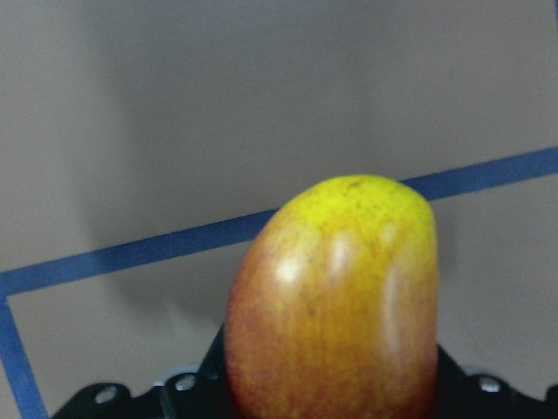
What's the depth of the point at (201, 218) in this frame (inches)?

Its depth is about 6.4in.

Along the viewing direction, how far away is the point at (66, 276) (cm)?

16.6cm, roughly.

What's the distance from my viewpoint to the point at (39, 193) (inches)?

Looks like 6.1in.

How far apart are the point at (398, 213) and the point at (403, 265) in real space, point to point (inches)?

About 0.6in, straight-line.

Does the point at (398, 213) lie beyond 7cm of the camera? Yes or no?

Yes.

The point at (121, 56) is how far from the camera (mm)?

It's roughly 147mm from the lens.

